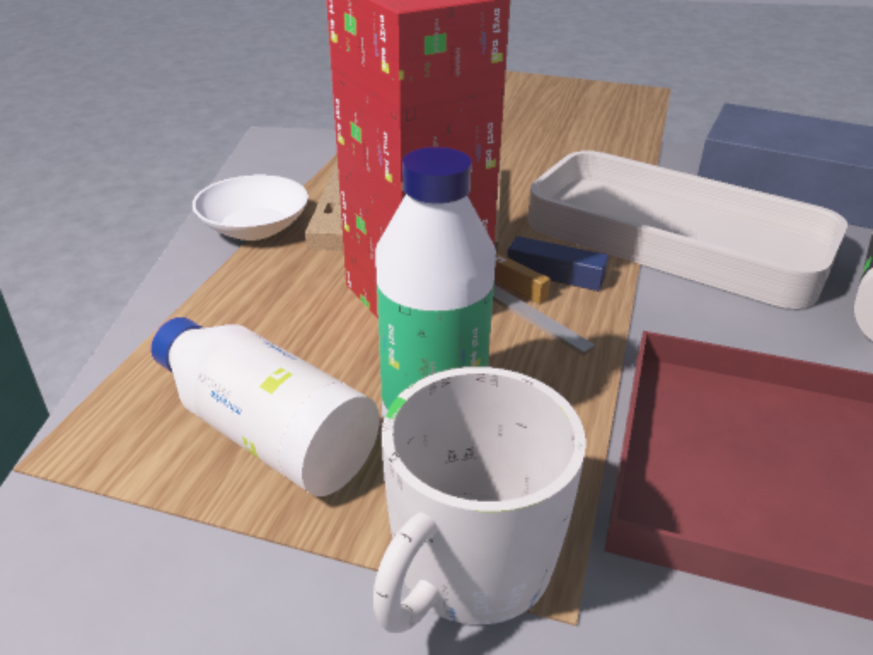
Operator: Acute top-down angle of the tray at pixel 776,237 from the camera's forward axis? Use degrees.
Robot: 58
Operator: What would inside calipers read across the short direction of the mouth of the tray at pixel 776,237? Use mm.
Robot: 96
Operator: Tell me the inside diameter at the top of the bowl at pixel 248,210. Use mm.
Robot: 80
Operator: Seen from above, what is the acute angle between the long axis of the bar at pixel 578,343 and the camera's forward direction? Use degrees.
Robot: 41
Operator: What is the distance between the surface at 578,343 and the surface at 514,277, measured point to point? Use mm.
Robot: 72
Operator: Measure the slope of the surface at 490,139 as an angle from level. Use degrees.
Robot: 90
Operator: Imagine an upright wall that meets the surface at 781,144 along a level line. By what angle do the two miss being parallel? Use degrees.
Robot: 88
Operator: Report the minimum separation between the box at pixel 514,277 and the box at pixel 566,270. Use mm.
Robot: 7
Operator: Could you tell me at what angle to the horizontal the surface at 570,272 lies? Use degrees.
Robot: 89
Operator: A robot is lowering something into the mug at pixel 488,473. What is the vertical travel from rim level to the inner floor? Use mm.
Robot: 72
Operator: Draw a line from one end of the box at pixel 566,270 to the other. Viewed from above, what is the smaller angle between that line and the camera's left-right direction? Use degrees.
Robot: 23
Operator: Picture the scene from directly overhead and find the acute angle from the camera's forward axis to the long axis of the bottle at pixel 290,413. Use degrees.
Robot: 52
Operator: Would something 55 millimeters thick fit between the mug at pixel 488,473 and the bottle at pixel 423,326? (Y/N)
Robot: N
